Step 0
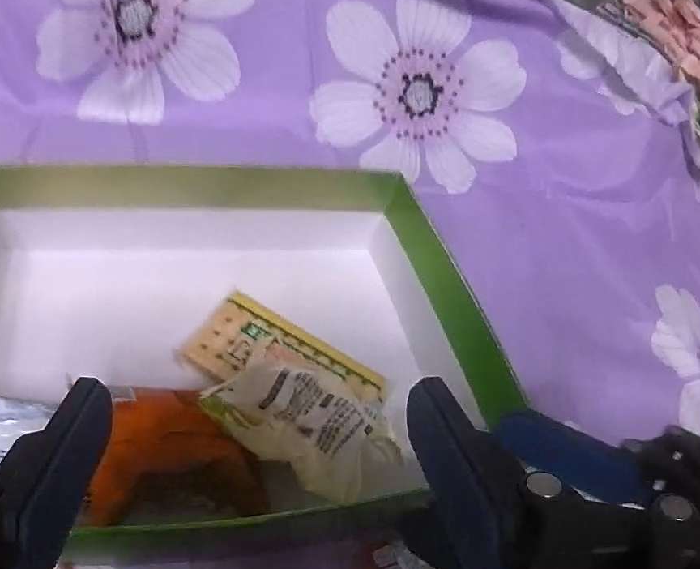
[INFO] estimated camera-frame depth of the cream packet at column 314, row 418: 199 mm
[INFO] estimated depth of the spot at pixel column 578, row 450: 146 mm
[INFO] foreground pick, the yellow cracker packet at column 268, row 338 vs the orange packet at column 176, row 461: the orange packet
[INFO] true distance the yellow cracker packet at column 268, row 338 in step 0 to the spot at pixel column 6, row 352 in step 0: 145 mm
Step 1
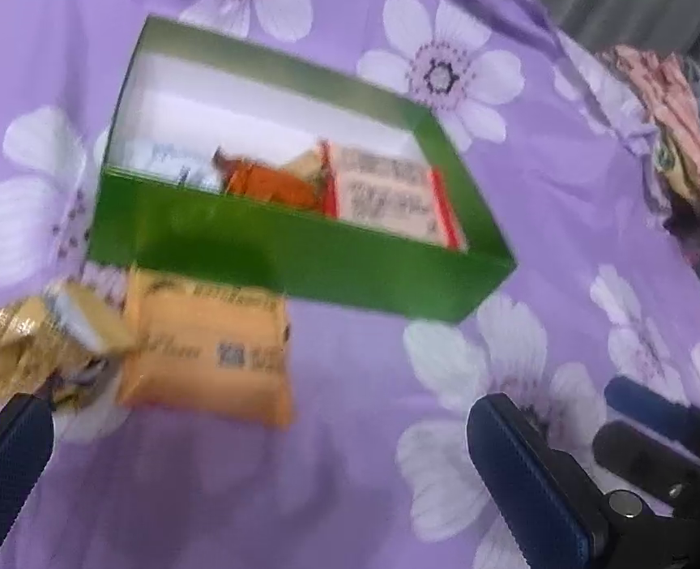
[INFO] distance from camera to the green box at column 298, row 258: 275 mm
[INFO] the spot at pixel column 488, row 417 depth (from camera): 104 mm
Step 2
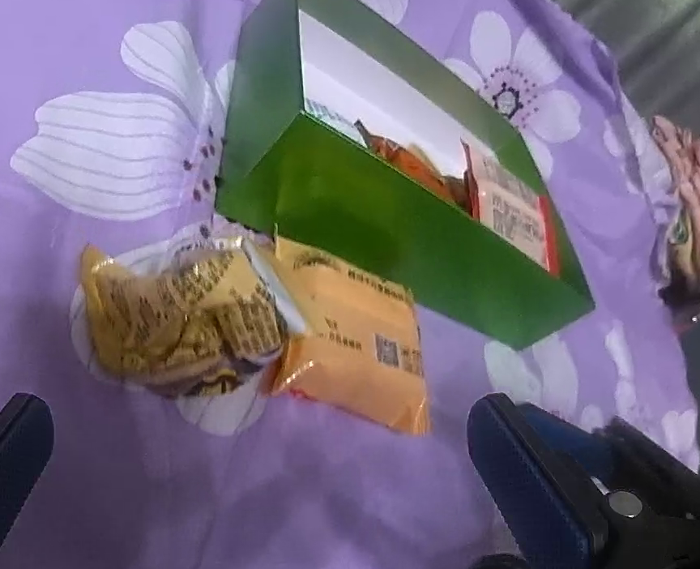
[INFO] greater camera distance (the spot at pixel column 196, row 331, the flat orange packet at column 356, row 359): the flat orange packet at column 356, row 359
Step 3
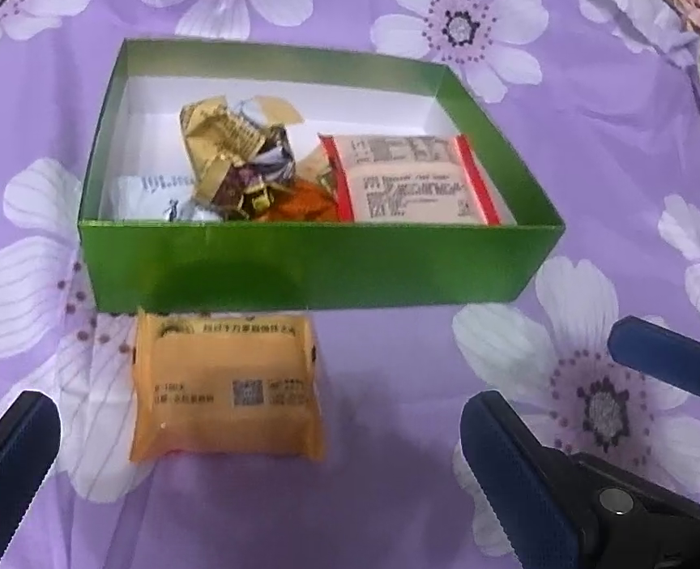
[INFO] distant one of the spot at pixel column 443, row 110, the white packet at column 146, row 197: the spot at pixel column 443, row 110
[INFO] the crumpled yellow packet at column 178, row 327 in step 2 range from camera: 134 mm
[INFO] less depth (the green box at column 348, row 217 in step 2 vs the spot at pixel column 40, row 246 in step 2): the spot at pixel column 40, row 246 in step 2
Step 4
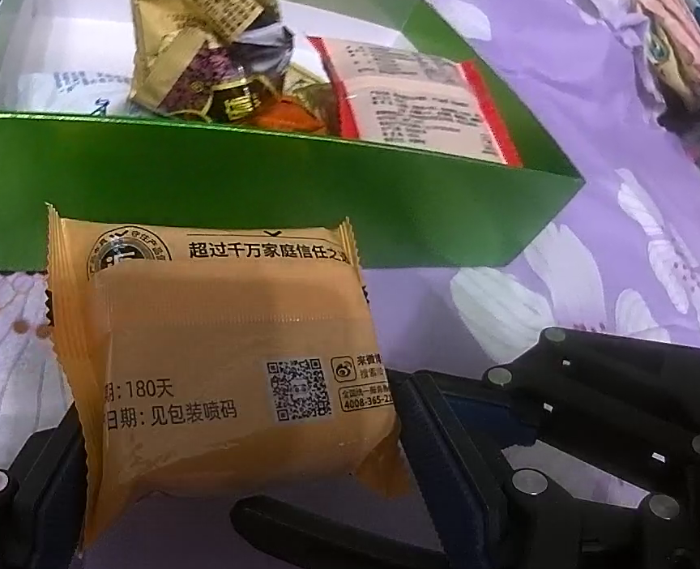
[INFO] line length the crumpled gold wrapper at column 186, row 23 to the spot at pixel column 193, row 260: 80 mm
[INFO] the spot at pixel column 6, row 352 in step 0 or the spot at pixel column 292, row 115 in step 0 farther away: the spot at pixel column 292, row 115 in step 0
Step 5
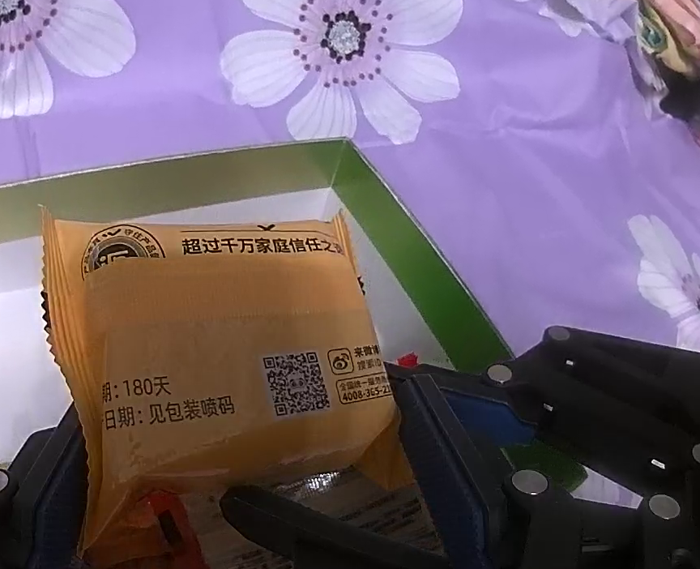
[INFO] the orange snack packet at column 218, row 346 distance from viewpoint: 99 mm
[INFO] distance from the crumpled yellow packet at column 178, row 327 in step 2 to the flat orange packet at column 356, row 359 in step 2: 83 mm
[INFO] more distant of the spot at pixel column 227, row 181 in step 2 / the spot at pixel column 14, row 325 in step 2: the spot at pixel column 227, row 181 in step 2
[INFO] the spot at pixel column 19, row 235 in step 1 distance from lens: 223 mm
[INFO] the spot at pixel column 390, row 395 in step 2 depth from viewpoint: 210 mm
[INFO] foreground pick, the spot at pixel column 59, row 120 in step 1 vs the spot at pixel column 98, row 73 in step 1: the spot at pixel column 59, row 120 in step 1
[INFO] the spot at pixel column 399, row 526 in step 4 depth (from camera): 157 mm
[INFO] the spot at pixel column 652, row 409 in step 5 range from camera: 120 mm
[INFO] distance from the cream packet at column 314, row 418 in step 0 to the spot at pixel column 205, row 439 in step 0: 45 mm
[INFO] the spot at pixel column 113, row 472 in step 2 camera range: 132 mm
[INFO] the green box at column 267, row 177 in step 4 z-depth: 151 mm
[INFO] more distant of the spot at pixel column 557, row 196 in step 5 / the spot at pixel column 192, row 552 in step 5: the spot at pixel column 557, row 196 in step 5
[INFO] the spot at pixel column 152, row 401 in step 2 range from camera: 154 mm
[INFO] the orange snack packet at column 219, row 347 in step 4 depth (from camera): 99 mm
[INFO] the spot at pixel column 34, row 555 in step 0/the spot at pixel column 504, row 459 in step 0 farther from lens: the spot at pixel column 504, row 459 in step 0
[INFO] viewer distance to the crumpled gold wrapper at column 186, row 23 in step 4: 132 mm
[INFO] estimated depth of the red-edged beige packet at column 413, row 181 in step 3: 261 mm
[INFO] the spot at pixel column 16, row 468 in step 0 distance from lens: 68 mm
